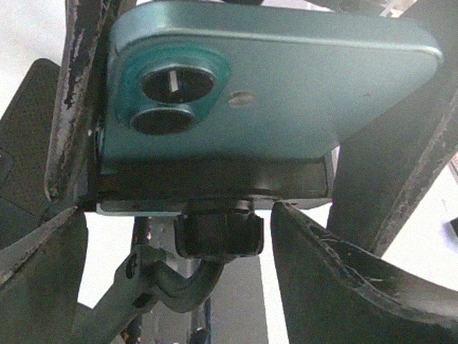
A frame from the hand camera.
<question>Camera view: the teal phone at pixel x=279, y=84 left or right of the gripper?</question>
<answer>right</answer>
